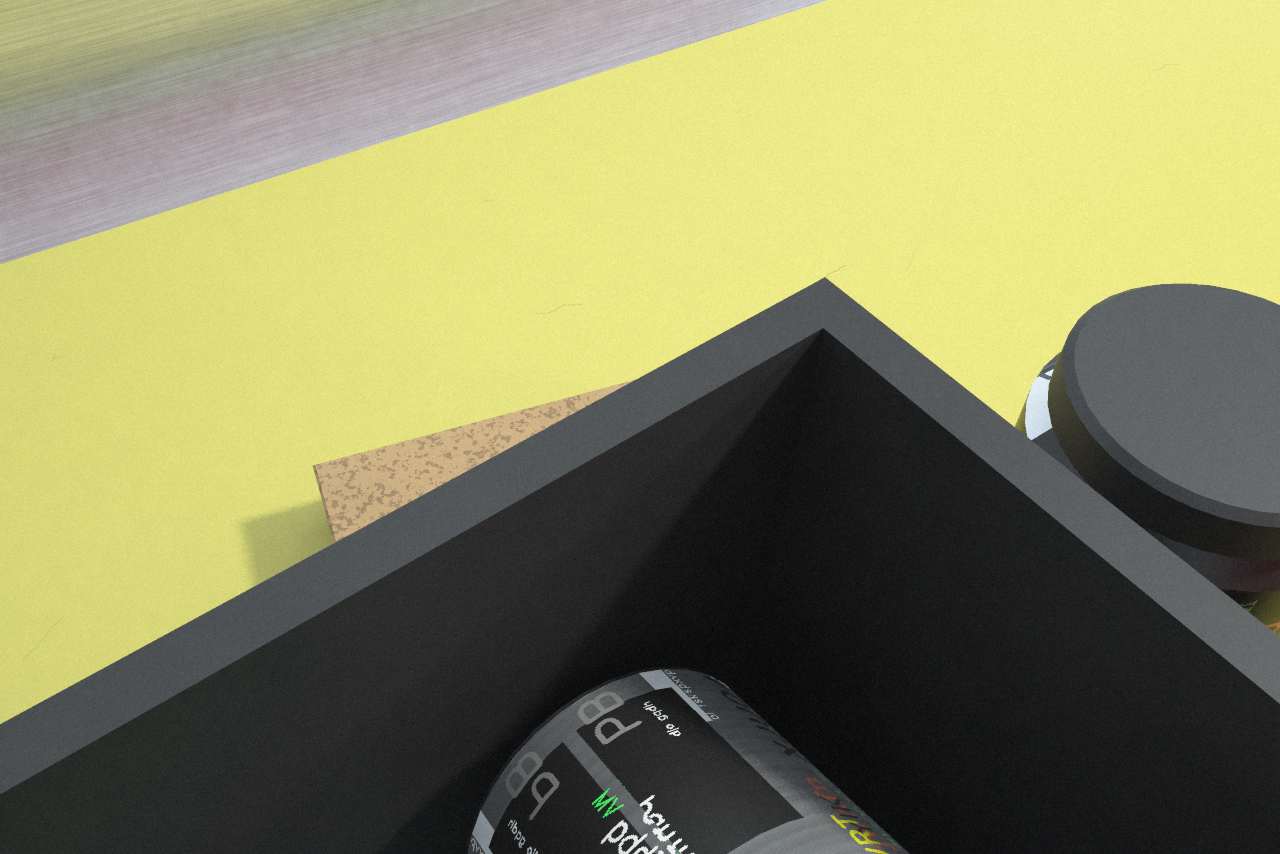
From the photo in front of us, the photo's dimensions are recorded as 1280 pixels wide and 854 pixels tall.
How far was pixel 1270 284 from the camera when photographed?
0.474 m

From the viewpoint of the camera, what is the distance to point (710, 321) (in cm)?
45.0

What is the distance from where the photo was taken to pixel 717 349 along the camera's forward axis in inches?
7.89

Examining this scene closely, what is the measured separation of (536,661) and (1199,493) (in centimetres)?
13.5

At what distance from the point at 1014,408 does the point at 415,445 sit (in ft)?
0.699

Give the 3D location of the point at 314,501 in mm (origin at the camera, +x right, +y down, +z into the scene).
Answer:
(-107, 25, 388)

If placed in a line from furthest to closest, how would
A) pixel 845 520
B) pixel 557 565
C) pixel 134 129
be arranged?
1. pixel 134 129
2. pixel 845 520
3. pixel 557 565

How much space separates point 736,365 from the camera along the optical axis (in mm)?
198

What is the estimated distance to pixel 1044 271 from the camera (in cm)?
47.5

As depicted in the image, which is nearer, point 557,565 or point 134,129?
point 557,565

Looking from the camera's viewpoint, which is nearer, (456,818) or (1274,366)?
(456,818)

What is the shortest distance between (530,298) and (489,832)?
274mm

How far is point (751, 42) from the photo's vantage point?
1.902ft

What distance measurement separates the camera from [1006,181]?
0.513 m

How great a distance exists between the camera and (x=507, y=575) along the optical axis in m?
0.190

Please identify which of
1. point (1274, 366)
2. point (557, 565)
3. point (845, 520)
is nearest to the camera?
point (557, 565)

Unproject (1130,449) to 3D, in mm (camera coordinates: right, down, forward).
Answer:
(100, 5, 241)

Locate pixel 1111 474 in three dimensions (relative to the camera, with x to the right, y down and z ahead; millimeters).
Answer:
(98, 10, 244)

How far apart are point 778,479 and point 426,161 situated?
0.326 m

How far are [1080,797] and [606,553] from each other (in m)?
0.093

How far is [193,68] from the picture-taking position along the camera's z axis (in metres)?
0.516

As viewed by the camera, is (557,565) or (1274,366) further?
(1274,366)

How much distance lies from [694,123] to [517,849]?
395 millimetres
